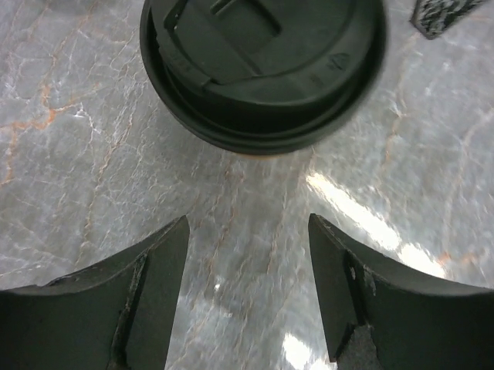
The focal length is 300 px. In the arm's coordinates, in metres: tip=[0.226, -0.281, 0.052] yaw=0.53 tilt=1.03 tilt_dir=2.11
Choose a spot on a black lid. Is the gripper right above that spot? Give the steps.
Black lid: at (261, 67)
Where the gripper would land: (251, 225)
Offset right in the picture ~ 0.007 m
Offset up in the picture ~ 0.046 m
Picture right, in the arm's axes = (cos(yaw), sin(yaw)) = (cos(0.53), sin(0.53)) = (0.863, 0.506)
Picture up, in the arm's axes = (-sin(yaw), cos(yaw)) = (-0.506, 0.863)
Move = offset right * picture right + offset up * picture up = 0.007 * (0.863, 0.506) + 0.046 * (-0.506, 0.863) = (-0.017, 0.043) m
Target = tip + move = (0.226, -0.281) + (-0.017, 0.043) = (0.209, -0.238) m
Length of the move = sqrt((-0.017)**2 + 0.043**2) = 0.046 m
Lined up (within 0.02 m)? 0.046 >= 0.02, so no
